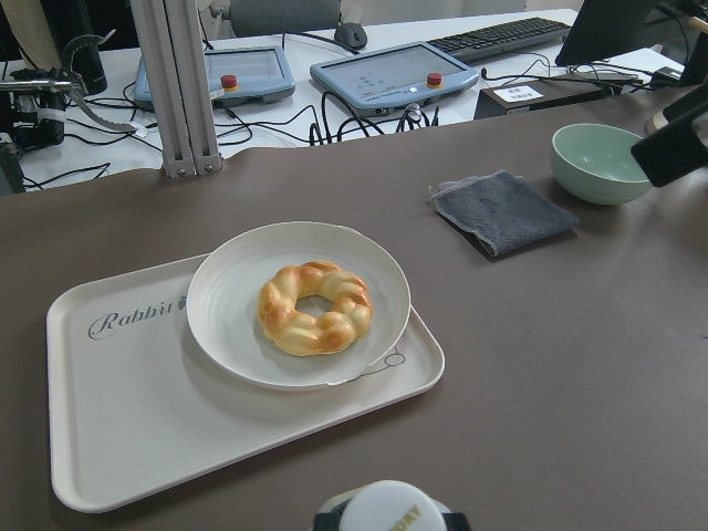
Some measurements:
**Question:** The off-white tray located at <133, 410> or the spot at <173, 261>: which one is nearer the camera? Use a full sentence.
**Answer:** In this photo, of the off-white tray located at <133, 410> and the spot at <173, 261>, the one closer to the camera is the off-white tray located at <133, 410>.

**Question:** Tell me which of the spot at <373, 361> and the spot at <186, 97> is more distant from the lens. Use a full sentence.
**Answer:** Between the spot at <373, 361> and the spot at <186, 97>, the one lying at greater depth is the spot at <186, 97>.

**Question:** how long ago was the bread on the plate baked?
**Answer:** I can't tell from the photo when the bread was baked.

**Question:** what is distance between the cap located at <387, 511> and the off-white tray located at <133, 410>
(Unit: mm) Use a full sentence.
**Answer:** The Euclidean distance from the cap located at <387, 511> to the off-white tray located at <133, 410> measures 311 mm.

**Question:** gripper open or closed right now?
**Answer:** Can't tell from this view

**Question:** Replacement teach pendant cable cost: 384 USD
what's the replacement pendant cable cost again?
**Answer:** The replacement teach pendant cable costs 384 USD.

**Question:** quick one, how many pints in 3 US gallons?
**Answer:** 24 US pints

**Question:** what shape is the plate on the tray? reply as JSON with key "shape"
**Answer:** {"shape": "round"}

